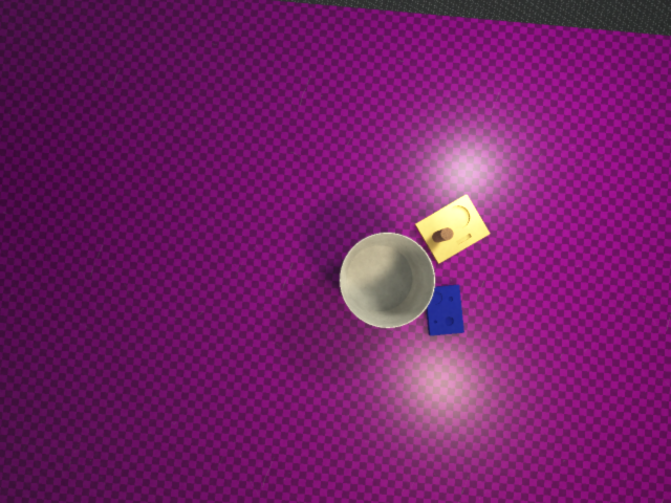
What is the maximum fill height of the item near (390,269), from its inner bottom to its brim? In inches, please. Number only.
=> 5
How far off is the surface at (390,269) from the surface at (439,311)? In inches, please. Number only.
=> 5
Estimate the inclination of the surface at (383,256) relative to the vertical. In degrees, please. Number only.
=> 90
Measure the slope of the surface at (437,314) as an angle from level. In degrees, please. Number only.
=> 1
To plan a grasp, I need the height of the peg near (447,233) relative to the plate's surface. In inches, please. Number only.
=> 3
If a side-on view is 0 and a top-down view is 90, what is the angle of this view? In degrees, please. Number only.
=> 88
